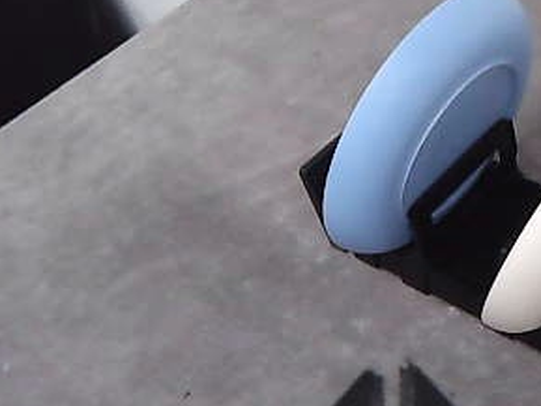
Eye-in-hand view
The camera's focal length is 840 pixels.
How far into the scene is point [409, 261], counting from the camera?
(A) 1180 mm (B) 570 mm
(B)
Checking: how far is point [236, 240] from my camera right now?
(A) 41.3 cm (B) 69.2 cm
(B)
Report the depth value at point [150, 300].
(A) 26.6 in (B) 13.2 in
(A)
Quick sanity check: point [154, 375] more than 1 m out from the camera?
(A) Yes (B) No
(B)
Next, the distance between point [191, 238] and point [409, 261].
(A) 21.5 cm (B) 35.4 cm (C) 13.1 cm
(A)
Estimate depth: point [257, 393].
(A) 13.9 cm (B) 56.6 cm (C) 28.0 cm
(B)
